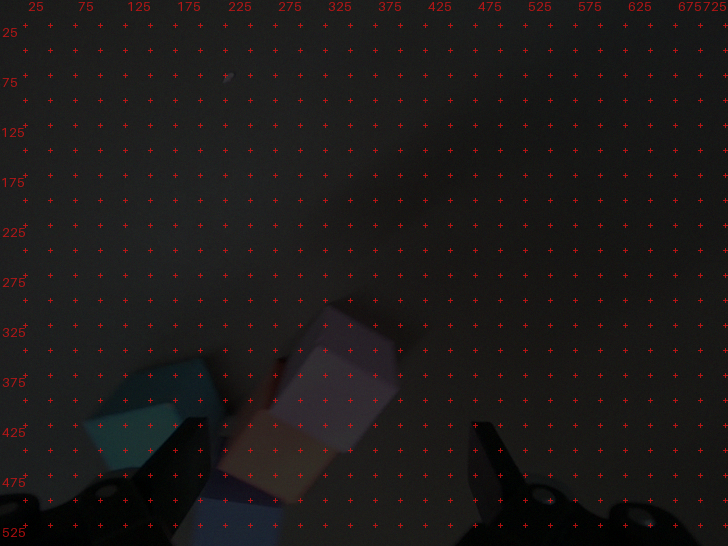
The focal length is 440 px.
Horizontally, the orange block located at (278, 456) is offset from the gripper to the left.
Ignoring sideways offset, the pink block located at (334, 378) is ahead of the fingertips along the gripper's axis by eleven centimetres.
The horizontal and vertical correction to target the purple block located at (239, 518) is eight centimetres left and twelve centimetres down.
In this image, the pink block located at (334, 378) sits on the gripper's left.
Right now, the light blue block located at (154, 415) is eighteen centimetres from the gripper tips.
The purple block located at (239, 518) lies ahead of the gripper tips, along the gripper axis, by fourteen centimetres.
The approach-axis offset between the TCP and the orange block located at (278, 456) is twelve centimetres.
